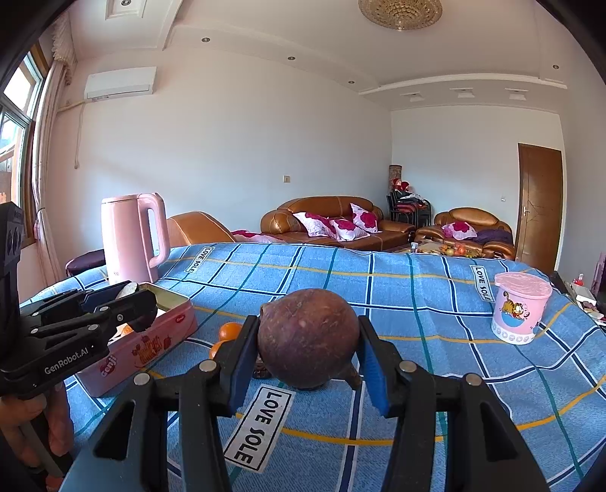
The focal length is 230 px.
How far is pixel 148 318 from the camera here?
0.497 ft

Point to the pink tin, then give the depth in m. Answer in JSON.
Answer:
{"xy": [152, 344], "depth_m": 0.226}

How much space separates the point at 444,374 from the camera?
7.73 inches

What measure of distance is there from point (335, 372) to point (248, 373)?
3.7 cm

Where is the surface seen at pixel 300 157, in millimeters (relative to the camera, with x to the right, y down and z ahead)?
(-71, -1384, 2902)

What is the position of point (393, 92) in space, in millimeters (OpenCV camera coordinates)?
(1513, -2909, 3038)

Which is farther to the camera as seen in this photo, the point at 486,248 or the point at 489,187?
the point at 489,187

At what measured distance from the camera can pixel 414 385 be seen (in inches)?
2.37

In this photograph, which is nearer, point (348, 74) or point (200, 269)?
point (200, 269)

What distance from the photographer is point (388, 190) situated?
4.151m

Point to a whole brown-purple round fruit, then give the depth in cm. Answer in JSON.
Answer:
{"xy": [309, 337], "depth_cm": 8.6}

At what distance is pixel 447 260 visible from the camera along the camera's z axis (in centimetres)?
40.6

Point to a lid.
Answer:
[522,285]

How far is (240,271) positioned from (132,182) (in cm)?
216.4

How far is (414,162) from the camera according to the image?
3809 mm

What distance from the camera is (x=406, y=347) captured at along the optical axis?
0.254m

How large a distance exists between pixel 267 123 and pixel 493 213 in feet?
12.178

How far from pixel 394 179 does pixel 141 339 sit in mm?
4418

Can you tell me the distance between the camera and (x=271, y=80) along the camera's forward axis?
7.659ft

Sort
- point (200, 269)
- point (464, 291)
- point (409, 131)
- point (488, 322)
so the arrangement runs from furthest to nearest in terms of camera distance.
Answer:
point (409, 131), point (200, 269), point (464, 291), point (488, 322)
